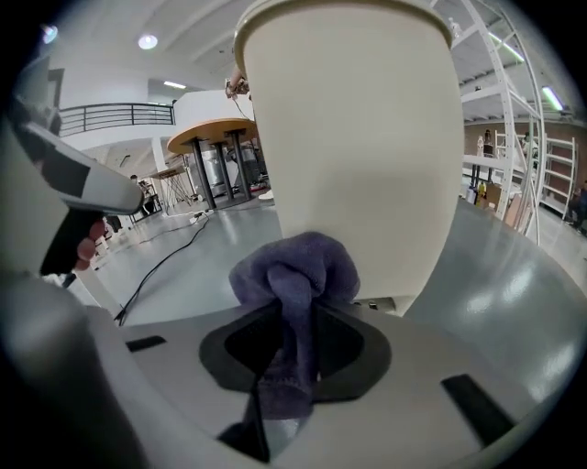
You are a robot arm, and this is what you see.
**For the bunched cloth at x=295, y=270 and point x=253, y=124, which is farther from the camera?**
Point x=253, y=124.

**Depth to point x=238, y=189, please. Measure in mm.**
2066 mm.

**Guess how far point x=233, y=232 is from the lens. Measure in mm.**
666 mm.

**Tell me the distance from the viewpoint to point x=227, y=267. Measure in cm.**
41.1 cm.

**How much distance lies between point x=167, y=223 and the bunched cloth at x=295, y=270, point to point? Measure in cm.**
182.9 cm.

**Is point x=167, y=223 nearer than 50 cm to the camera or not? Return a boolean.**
False

